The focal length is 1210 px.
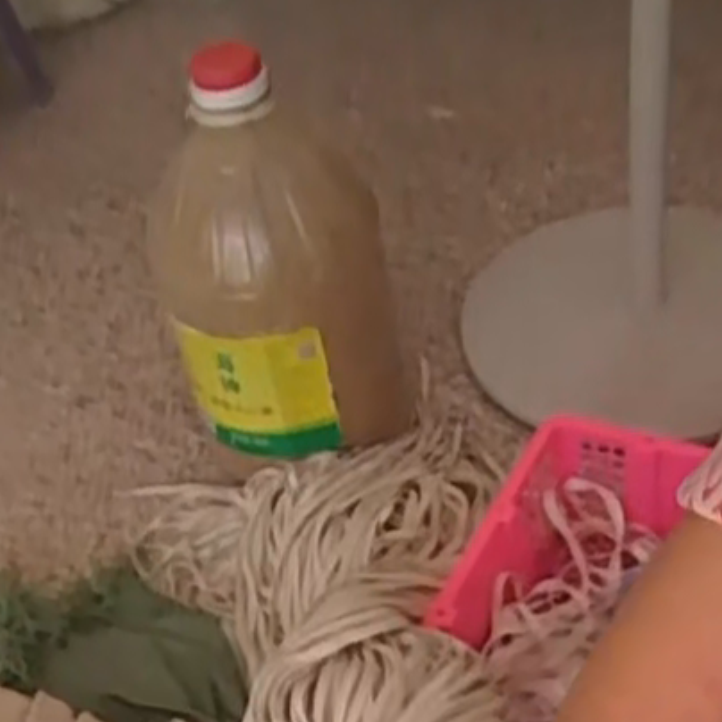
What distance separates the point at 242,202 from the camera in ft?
3.368

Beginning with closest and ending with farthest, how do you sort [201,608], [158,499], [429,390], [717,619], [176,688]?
[717,619], [176,688], [201,608], [158,499], [429,390]

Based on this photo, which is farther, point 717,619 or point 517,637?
point 517,637

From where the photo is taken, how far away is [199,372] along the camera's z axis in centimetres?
111.6

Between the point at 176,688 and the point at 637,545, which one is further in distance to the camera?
the point at 637,545

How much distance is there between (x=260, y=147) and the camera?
0.978 m

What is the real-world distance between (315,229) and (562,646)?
0.422 metres

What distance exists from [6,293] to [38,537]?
0.384 meters

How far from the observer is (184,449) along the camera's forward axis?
1.314 m

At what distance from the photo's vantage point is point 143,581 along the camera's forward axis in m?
1.157

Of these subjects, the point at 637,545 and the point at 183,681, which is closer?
the point at 183,681

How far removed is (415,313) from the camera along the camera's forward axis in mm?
1496

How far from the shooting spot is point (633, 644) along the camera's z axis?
351mm

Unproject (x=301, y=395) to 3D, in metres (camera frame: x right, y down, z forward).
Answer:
(-0.057, 0.033, 1.143)

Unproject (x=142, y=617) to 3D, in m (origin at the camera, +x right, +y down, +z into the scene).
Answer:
(-0.203, 0.238, 1.107)

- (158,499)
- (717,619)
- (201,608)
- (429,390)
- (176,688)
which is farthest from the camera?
(429,390)

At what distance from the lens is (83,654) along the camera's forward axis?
41.64 inches

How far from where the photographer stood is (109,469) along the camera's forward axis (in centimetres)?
128.1

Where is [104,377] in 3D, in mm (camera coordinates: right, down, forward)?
(-290, 20, 1375)

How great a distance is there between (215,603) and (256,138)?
0.431m

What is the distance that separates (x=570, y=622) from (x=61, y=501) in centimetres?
54.2

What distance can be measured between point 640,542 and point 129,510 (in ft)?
1.691

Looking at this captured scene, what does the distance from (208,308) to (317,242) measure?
11.6 centimetres
